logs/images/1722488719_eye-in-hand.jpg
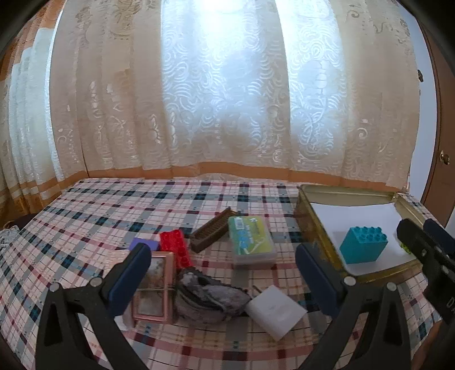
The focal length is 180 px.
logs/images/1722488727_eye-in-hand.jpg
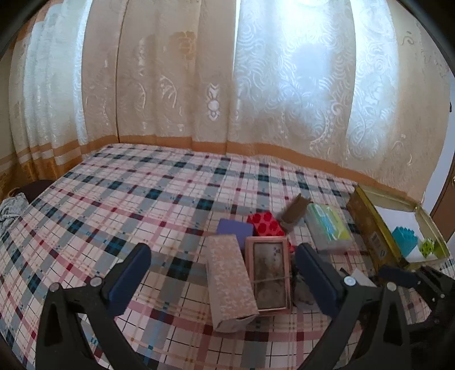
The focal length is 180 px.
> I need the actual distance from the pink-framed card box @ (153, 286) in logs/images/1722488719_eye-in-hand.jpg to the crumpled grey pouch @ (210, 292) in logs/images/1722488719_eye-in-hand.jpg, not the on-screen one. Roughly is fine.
I get 5 cm.
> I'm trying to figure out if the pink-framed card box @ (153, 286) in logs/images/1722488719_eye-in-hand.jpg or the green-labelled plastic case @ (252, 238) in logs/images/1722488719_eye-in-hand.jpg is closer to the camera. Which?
Pretty sure it's the pink-framed card box.
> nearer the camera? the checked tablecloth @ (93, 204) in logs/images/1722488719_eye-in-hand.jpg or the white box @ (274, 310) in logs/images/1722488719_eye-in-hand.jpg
Should be the white box.
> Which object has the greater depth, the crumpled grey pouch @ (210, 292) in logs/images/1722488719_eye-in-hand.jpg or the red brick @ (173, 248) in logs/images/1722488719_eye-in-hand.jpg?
The red brick is more distant.
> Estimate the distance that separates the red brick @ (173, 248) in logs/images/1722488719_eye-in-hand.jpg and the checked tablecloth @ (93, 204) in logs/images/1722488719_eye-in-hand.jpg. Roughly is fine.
Straight line: 26 cm.
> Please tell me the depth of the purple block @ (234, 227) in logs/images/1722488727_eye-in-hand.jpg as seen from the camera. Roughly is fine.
19 cm or so.
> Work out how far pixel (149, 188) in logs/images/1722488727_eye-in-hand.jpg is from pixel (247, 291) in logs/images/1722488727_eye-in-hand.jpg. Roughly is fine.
They're about 22 cm apart.
